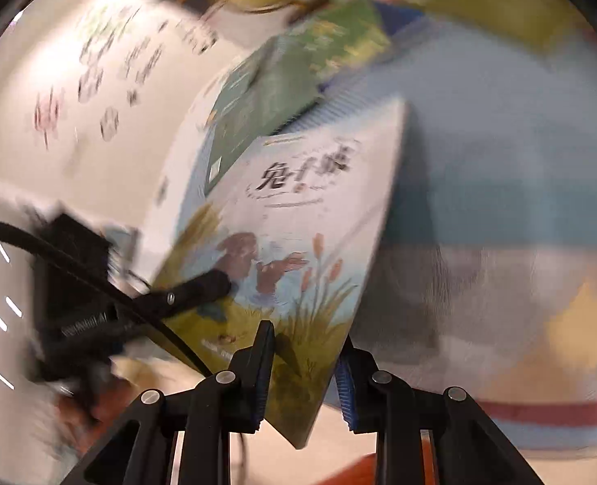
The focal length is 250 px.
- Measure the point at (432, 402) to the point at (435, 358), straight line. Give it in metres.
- 0.039 m
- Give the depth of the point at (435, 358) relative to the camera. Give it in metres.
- 0.091 m
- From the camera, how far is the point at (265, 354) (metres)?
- 0.092 m
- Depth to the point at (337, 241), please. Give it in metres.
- 0.126 m
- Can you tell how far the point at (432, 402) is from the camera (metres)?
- 0.057 m
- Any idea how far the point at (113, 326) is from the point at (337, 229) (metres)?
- 0.131 m
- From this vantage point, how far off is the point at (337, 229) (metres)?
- 0.128 m
